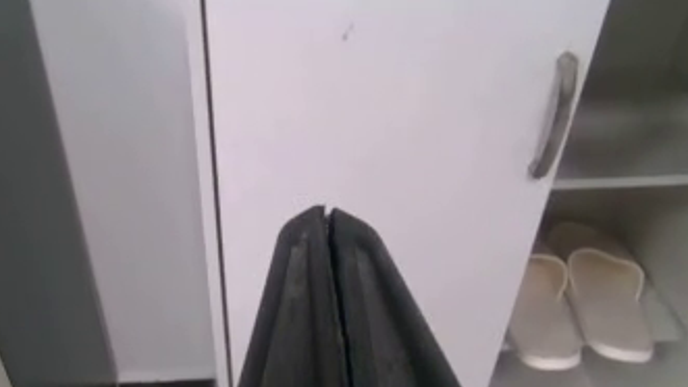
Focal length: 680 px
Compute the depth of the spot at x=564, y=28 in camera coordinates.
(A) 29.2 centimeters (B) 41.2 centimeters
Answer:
B
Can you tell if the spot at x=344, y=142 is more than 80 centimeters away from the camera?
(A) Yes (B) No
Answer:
B
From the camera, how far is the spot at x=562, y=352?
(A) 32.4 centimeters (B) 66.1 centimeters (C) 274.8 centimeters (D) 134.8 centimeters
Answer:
B
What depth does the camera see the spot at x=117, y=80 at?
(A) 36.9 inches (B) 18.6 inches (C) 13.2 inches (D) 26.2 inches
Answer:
D
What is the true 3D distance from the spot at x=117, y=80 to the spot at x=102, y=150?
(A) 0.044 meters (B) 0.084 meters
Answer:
B
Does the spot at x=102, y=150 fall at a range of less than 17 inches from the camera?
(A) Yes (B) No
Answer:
B
